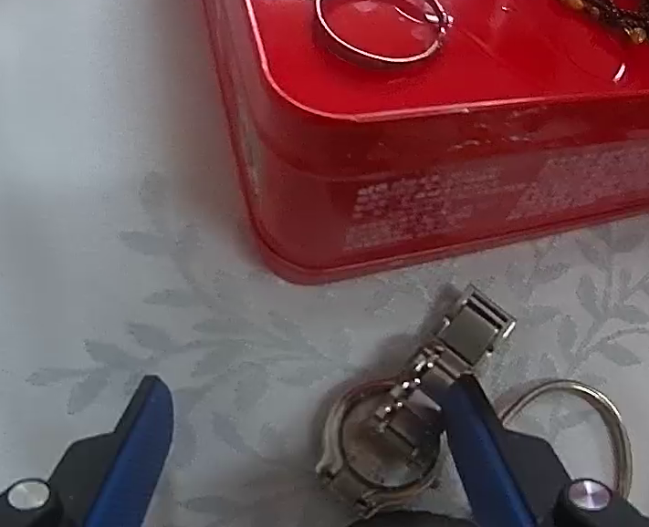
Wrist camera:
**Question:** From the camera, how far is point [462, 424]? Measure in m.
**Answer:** 0.108 m

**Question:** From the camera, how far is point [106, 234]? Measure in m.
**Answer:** 0.149 m

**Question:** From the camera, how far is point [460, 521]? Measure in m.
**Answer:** 0.126 m

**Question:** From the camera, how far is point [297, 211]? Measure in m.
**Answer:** 0.115 m

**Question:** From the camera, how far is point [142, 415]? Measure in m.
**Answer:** 0.105 m

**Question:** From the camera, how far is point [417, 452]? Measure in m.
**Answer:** 0.127 m

